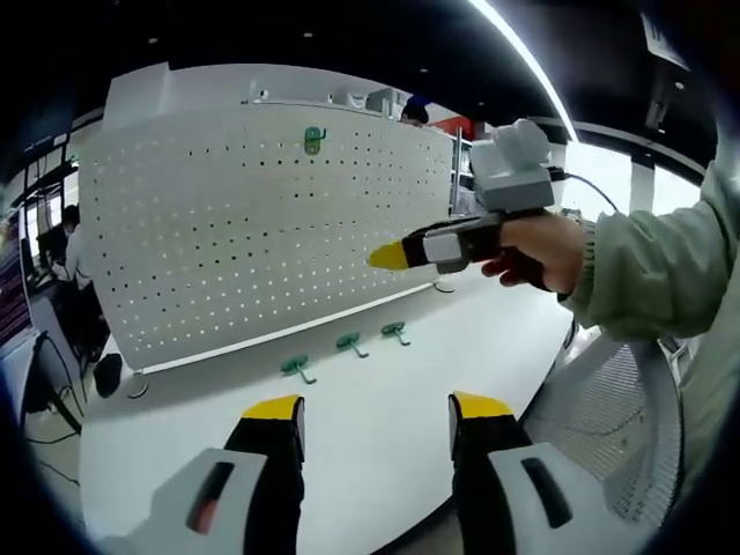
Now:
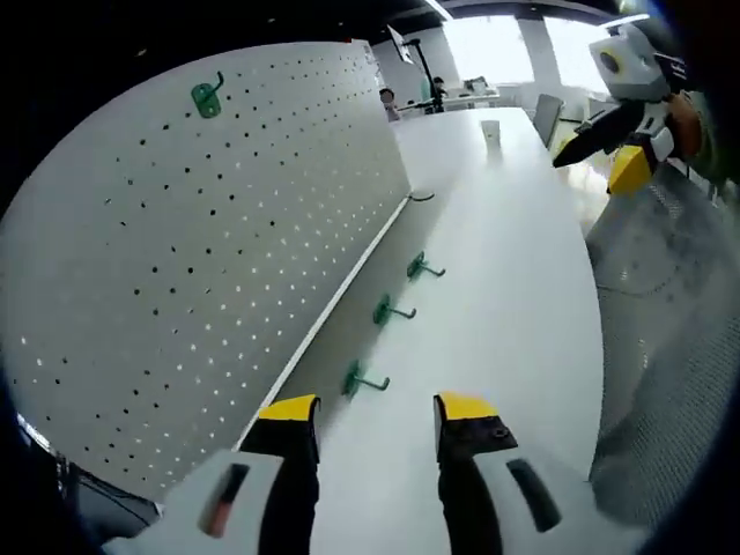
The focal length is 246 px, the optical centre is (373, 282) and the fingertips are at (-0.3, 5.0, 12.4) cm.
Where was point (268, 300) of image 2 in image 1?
[281, 287]
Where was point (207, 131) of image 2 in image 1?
[303, 161]
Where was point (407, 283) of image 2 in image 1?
[379, 337]
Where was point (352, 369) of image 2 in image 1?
[299, 361]
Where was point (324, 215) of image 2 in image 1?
[363, 256]
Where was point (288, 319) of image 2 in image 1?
[285, 308]
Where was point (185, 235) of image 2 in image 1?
[260, 216]
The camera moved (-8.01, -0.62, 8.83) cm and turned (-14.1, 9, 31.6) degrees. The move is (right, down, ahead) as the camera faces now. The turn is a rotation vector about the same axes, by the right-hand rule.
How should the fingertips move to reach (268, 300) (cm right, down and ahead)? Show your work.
Match in image 1: (281, 287)
Lens distortion: small
With the camera's turn undone = (281, 287) rotated by (14.1, -9, -31.6) degrees = (237, 289)
Shift in x = 237 - 268 = -31 px
Pixels from centre = 237 - 373 = -136 px
Depth = (focal length × move right - pixels from centre × move ahead) / shift = (246 × (-8.01) - (-136) × 8.83) / (-31) = (-1970.46 - (-1200.88)) / (-31) = -769.58 / (-31) = 24.8 cm
Right of the camera ≈ -11.3 cm
Down from the camera ≈ 1.8 cm
Offset = (right, down, depth) - fingertips = (-11.3, 1.8, 24.8) - (-0.3, 5.0, 12.4) = (-11.0, -3.2, 12.4) cm
Would the fingertips close on that exact spot? no
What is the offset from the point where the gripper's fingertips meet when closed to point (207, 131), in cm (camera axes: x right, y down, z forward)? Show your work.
Match in image 1: (303, 161)
Lens distortion: too large to triangulate
Depth ≈ 15.8 cm
Right of the camera ≈ -15.7 cm
Down from the camera ≈ -14.4 cm
Offset = (right, down, depth) - fingertips = (-15.7, -14.4, 15.8) - (-0.3, 5.0, 12.4) = (-15.4, -19.4, 3.4) cm
Would the fingertips close on that exact spot? no
